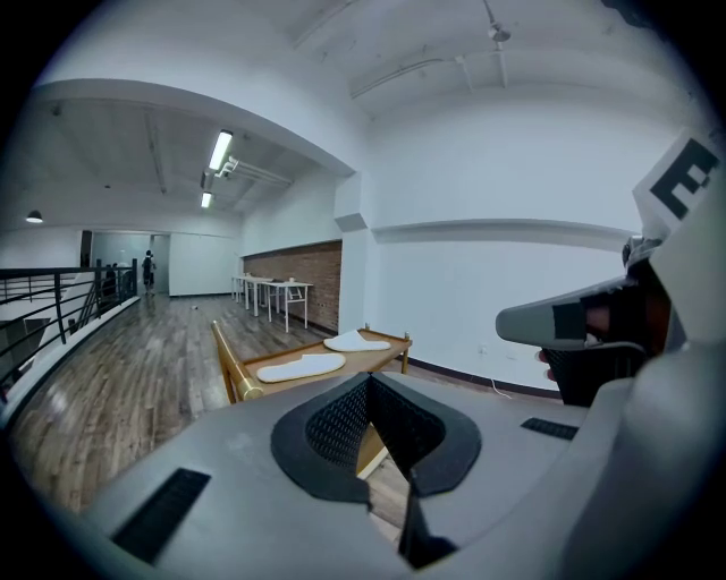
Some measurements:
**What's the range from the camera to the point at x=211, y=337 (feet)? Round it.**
6 feet

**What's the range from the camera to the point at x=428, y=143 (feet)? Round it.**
5 feet

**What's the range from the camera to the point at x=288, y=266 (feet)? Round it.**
11 feet

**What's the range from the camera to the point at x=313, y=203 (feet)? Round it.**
8 feet

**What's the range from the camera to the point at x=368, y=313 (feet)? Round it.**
6 feet

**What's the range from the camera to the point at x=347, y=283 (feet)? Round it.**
7 feet

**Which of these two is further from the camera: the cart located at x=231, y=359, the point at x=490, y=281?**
the point at x=490, y=281

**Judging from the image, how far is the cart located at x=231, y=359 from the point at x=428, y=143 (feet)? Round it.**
7 feet

